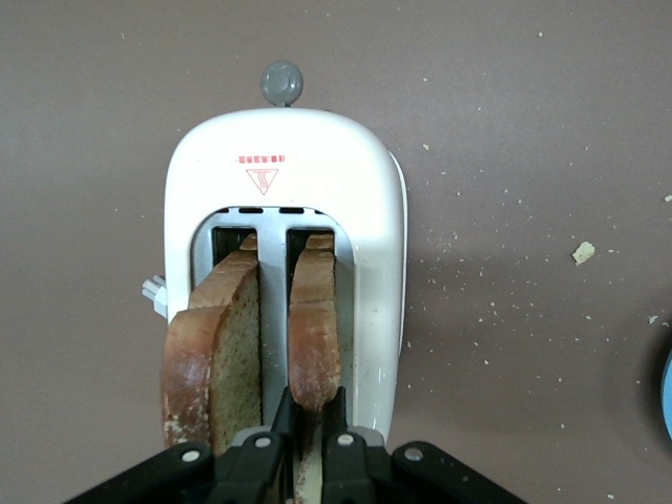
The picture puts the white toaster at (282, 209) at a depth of 211 mm.
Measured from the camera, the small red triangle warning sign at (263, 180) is 203 mm away.
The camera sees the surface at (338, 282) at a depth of 208 mm.
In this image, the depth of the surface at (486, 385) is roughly 368 mm.
